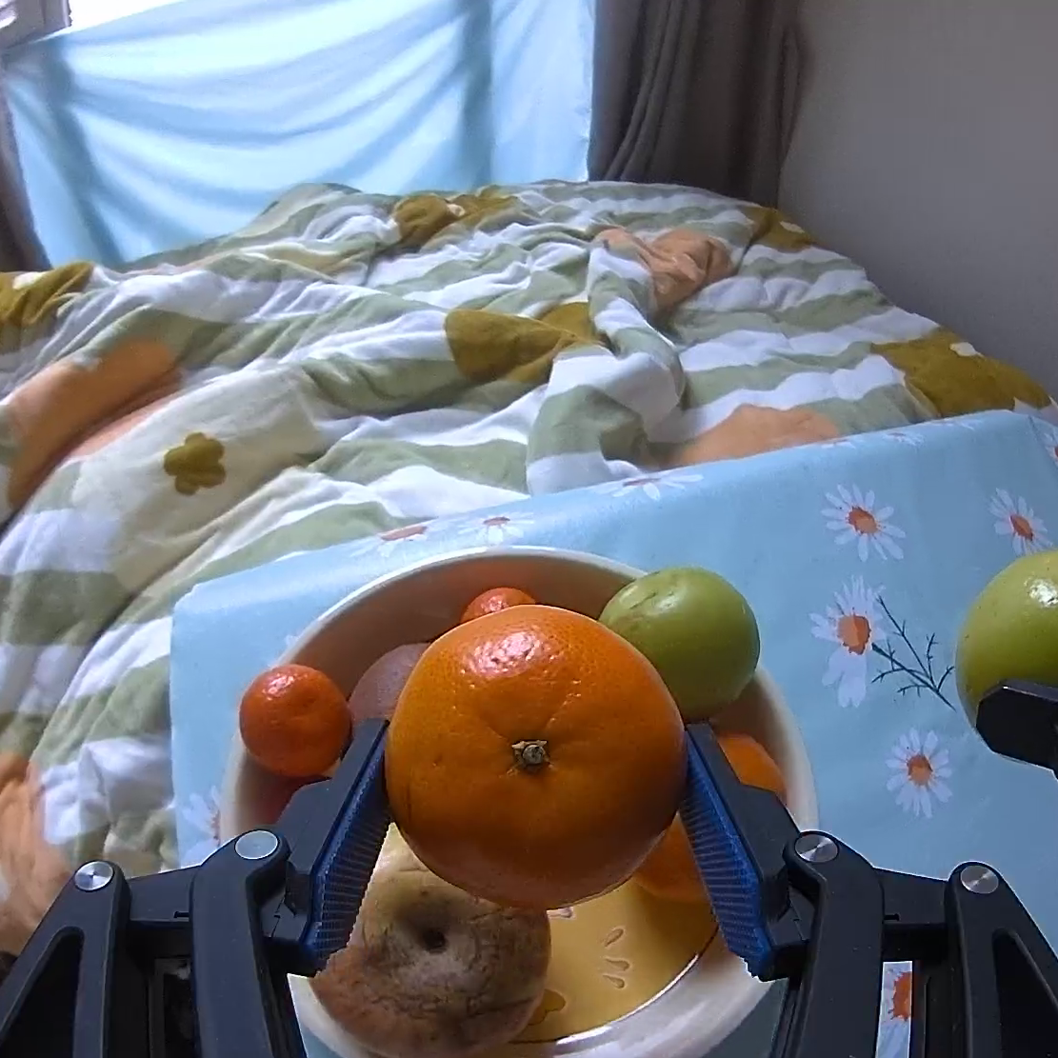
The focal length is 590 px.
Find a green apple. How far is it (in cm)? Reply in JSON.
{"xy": [685, 638], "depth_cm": 17.1}
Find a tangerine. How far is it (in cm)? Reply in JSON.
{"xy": [293, 718], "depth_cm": 16.7}
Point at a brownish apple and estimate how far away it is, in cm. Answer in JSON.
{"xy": [439, 970], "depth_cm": 12.2}
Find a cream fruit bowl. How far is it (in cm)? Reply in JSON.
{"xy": [791, 750], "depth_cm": 18.5}
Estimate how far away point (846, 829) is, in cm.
20.0
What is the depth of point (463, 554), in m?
0.225
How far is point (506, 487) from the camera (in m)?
0.518
